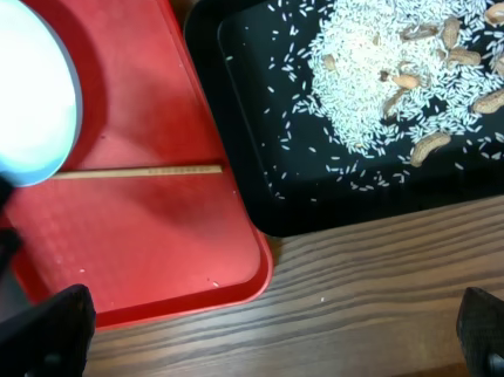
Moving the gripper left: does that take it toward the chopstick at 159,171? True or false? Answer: true
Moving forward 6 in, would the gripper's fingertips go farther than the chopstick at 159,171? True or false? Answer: false
